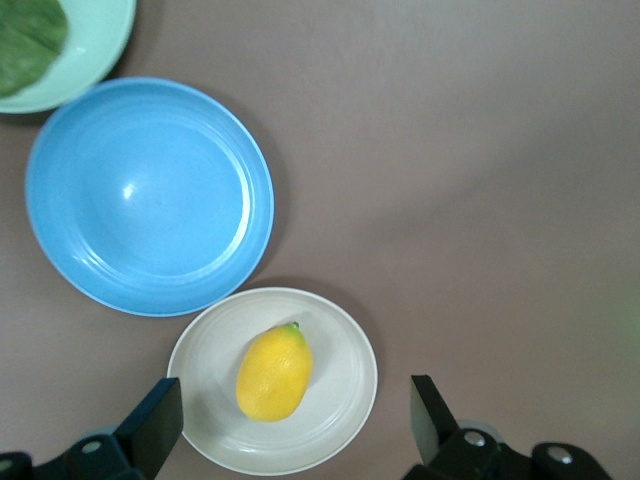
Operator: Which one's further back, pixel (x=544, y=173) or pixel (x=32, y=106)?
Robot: pixel (x=544, y=173)
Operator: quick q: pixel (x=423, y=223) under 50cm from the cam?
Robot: yes
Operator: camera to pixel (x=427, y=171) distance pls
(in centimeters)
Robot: 35.7cm
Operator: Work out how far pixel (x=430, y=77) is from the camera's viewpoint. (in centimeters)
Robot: 34.0cm
